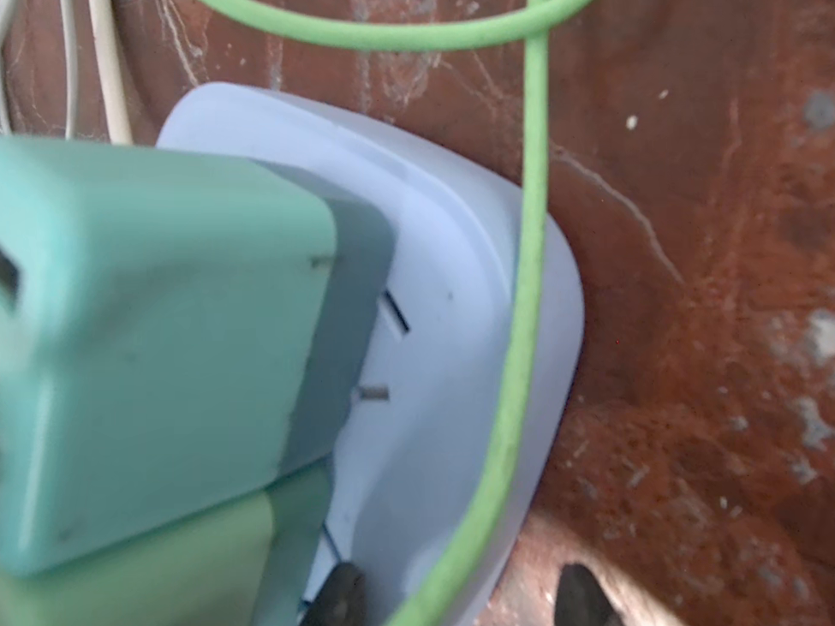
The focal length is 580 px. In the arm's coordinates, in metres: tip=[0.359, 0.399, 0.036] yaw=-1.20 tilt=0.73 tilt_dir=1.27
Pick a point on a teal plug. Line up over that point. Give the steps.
Teal plug: pixel (164, 289)
Going straight down, the gripper lands at: (520, 525)
Offset right in the picture ≈ -0.004 m
Offset up in the picture ≈ 0.049 m
Picture right, in the arm's axes = (cos(yaw), sin(yaw)) = (cos(-1.20), sin(-1.20)) = (0.362, -0.932)
Picture up, in the arm's axes = (-sin(yaw), cos(yaw)) = (0.932, 0.362)
Move = offset right × picture right + offset up × picture up = -0.004 × (0.362, -0.932) + 0.049 × (0.932, 0.362) = (0.044, 0.021) m
New position = tip + move = (0.359, 0.399) + (0.044, 0.021) = (0.403, 0.420) m
Length of the move = √(0.044² + 0.021²) = 0.049 m
Lined up before the move (within 0.02 m)? 0.049 ≥ 0.02, so no
